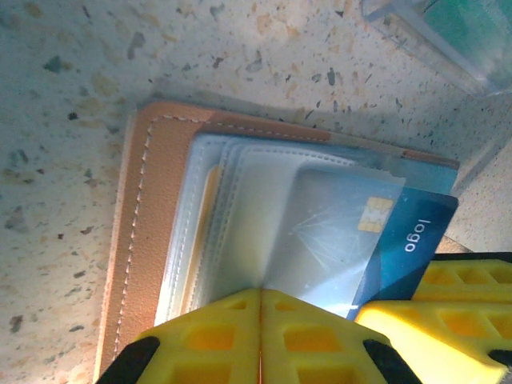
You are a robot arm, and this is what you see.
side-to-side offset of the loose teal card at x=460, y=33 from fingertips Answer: right: 61 mm
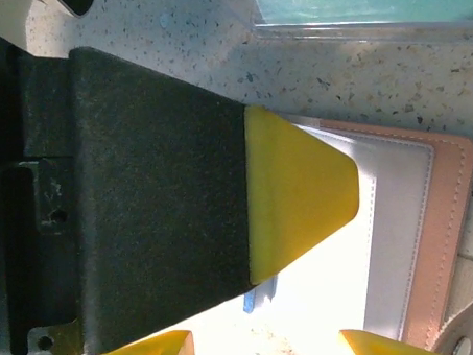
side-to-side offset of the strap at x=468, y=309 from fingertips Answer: right: 55 mm
